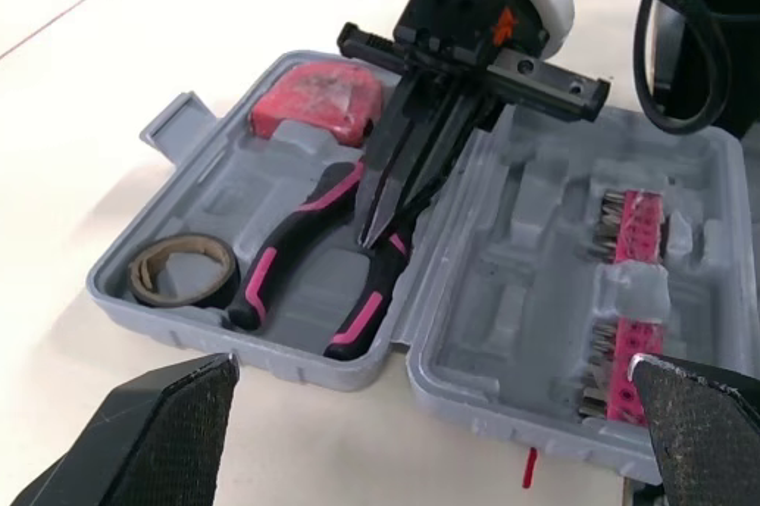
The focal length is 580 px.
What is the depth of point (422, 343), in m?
0.21
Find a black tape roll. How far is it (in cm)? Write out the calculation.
Location: (150, 259)
Edge pixels: (130, 271), (238, 271)
Size in the image = 238 - 130 = 108 px
Real size ≈ 4.5 cm
Depth = focal length * real size / size in the image = 580 * 4.5 / 108 = 24.2 cm
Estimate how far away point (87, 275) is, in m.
0.22
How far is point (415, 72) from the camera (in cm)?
23.0
